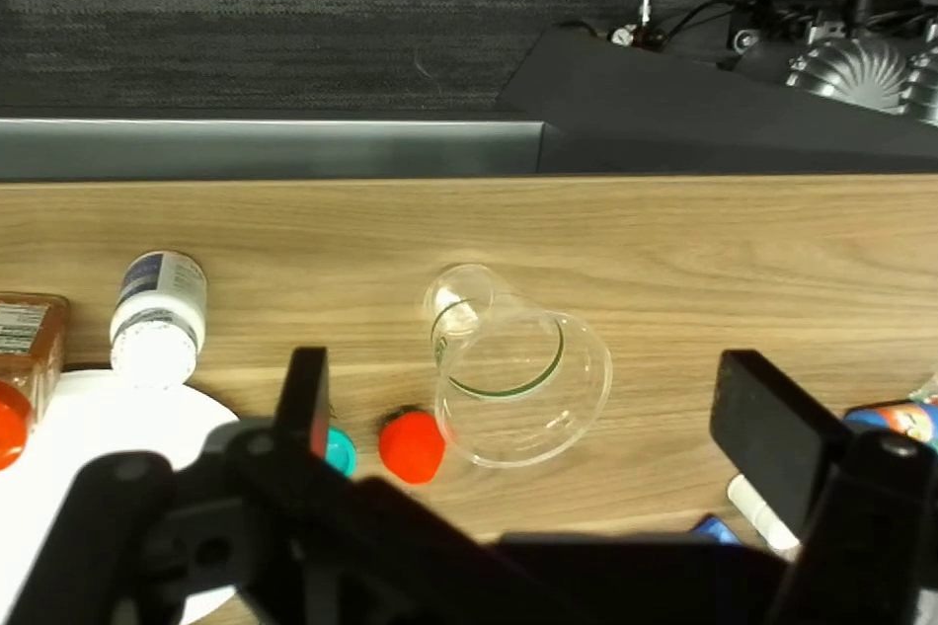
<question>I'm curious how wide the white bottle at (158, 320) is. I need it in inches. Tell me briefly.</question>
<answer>Maybe 1.7 inches.</answer>
